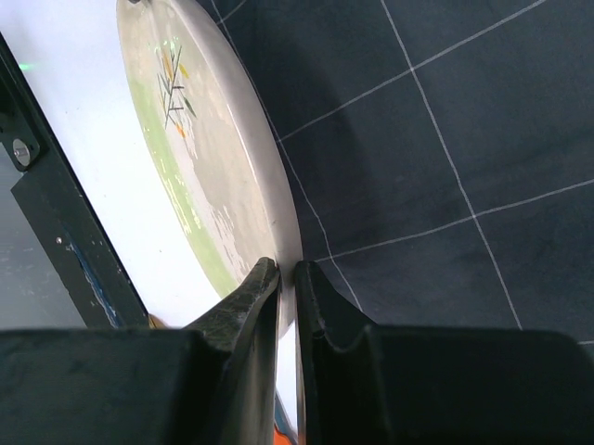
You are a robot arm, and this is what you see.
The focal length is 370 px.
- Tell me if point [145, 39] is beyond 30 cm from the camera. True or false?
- False.
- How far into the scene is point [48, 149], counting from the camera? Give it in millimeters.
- Its depth is about 390 mm.
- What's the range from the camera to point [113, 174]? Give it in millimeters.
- That's 350 mm.
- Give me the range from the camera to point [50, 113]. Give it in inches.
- Somewhere near 14.5 in.
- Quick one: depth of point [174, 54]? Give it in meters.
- About 0.163 m.
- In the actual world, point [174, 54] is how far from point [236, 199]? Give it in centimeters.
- Somewhere around 7.1 cm.
